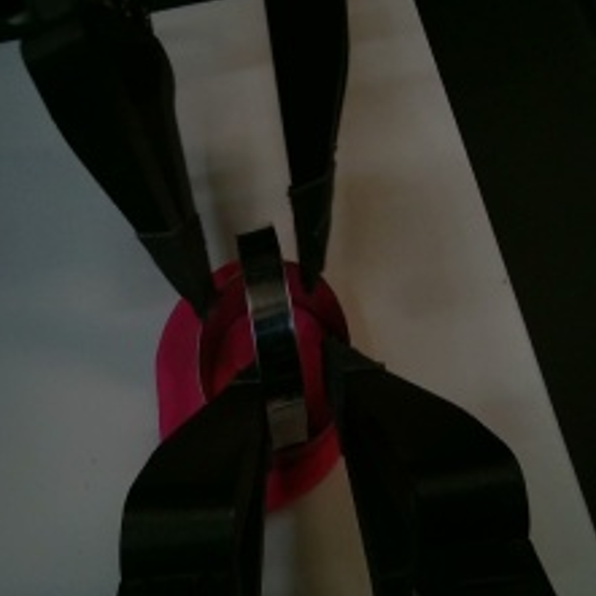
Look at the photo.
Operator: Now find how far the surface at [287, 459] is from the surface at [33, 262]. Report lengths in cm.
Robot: 13.6 centimetres
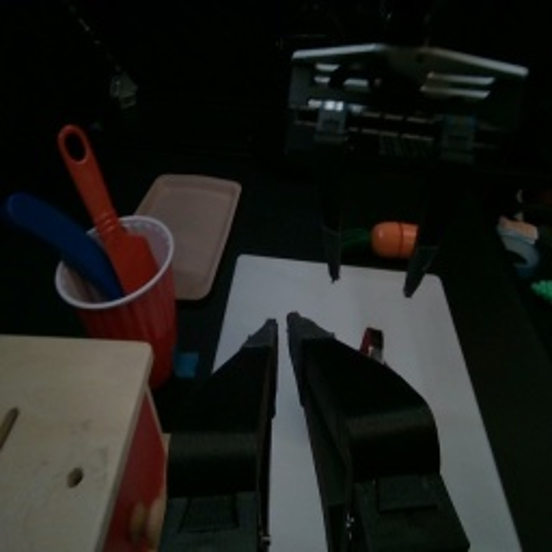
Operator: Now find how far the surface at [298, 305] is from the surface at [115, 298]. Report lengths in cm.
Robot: 19.4 centimetres
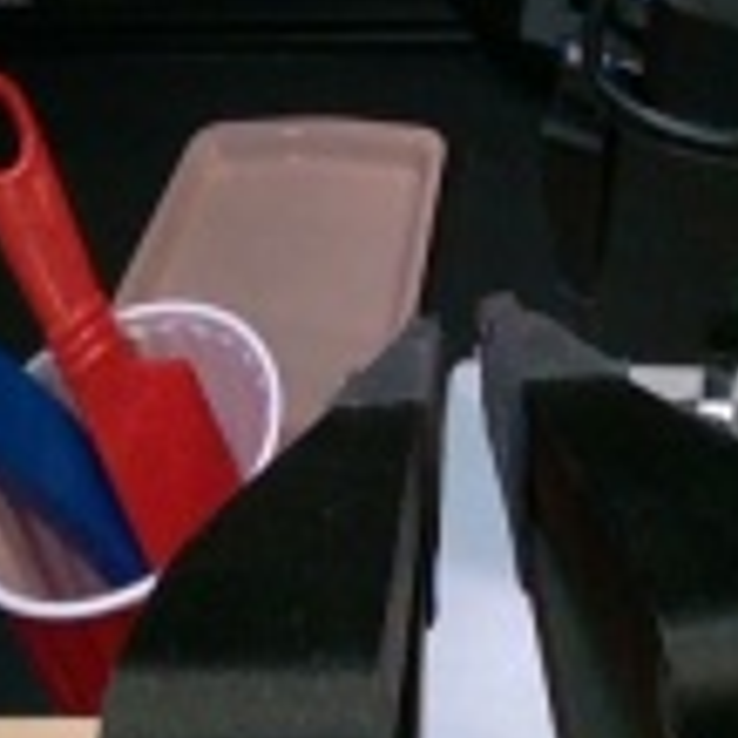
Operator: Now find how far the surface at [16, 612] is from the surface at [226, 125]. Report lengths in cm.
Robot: 32.8 centimetres
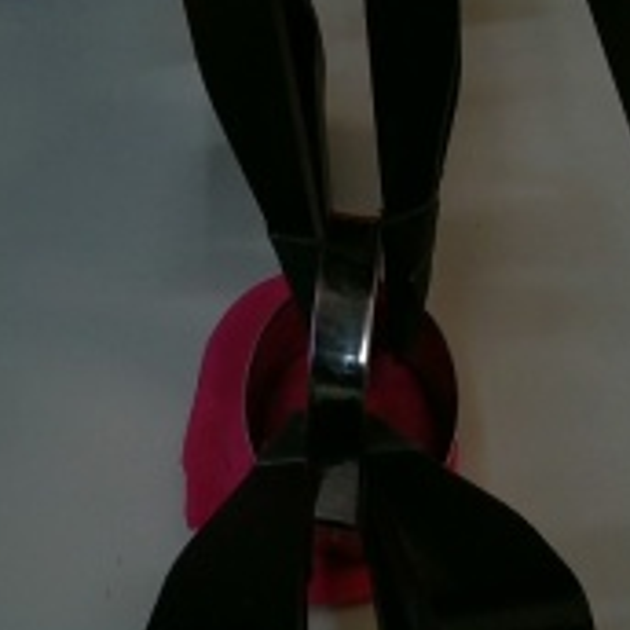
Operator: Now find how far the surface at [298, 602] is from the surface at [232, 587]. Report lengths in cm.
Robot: 1.0 centimetres
